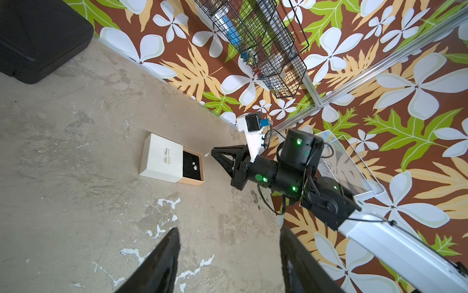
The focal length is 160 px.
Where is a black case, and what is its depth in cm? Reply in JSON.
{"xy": [46, 33], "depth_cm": 28.8}
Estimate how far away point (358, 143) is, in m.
0.708
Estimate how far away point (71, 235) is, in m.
0.250
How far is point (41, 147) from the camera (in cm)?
26.8
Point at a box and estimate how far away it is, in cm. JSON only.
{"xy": [168, 160], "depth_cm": 40.2}
